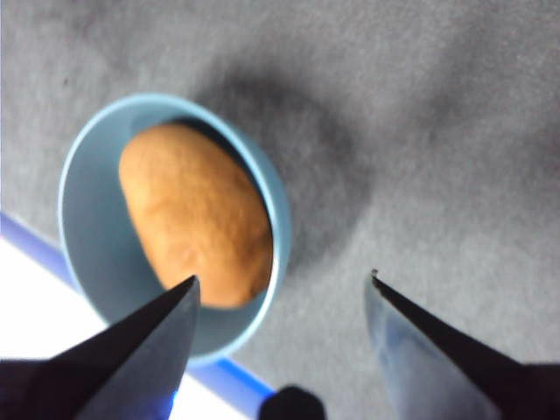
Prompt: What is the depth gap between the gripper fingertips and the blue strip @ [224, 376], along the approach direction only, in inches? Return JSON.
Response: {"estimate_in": 3.1}

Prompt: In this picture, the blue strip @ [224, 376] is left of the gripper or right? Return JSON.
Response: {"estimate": "left"}

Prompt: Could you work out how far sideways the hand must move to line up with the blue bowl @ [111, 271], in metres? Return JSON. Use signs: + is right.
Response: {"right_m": -0.094}

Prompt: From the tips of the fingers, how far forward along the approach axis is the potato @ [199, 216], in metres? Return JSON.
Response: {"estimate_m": 0.038}

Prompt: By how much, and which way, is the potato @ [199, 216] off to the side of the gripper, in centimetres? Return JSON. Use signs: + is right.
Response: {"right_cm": -3.7}

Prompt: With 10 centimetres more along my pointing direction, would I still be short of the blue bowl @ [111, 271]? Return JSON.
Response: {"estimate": false}

